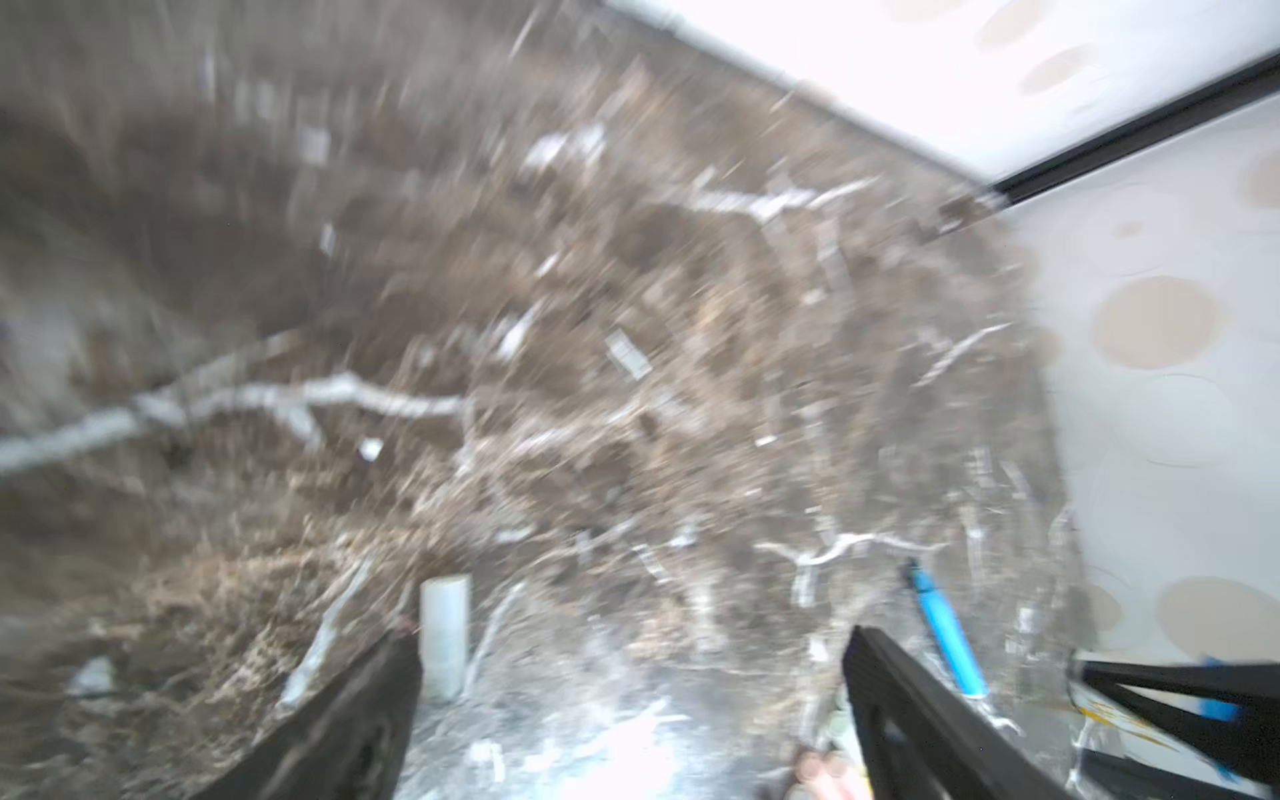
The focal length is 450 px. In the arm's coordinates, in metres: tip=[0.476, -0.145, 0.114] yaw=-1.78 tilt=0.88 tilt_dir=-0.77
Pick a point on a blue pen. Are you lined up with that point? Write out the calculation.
Blue pen: at (949, 631)
Going straight down, the gripper lands at: (499, 592)
Offset right in the image ≈ 0.336 m
Offset up in the image ≈ -0.050 m
Image right, in the arm's axes = (cos(yaw), sin(yaw)) = (cos(-1.78), sin(-1.78)) = (-0.208, -0.978)
Image up, in the arm's axes = (-sin(yaw), cos(yaw)) = (0.978, -0.208)
Move = offset right · image right + offset up · image up = 0.336 · (-0.208, -0.978) + (-0.050) · (0.978, -0.208) = (-0.119, -0.318) m
New position = tip + move = (0.476, -0.145) + (-0.119, -0.318) = (0.357, -0.463) m
Length of the move = √((-0.119)² + (-0.318)²) = 0.340 m
Lined up (within 0.02 m)? 0.340 ≥ 0.02, so no
